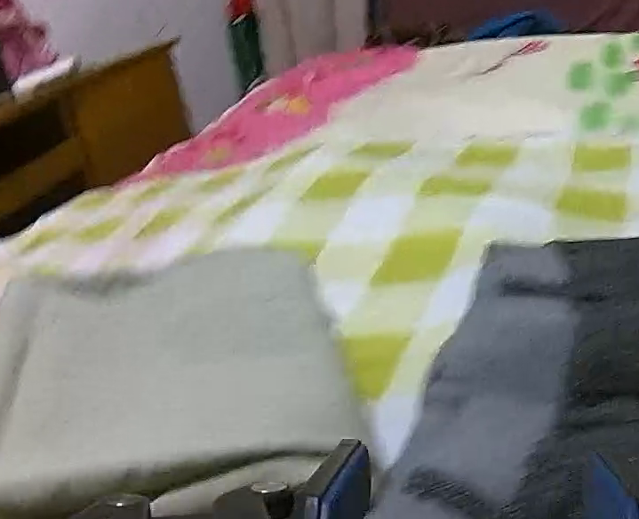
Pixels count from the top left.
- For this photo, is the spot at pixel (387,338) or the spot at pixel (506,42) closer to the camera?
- the spot at pixel (387,338)
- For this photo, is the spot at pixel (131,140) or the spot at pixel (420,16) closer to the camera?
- the spot at pixel (131,140)
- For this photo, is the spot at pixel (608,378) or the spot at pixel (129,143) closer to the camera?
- the spot at pixel (608,378)
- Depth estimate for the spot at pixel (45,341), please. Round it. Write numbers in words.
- thirty-three centimetres
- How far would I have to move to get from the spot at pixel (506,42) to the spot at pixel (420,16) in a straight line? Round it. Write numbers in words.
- one hundred ten centimetres
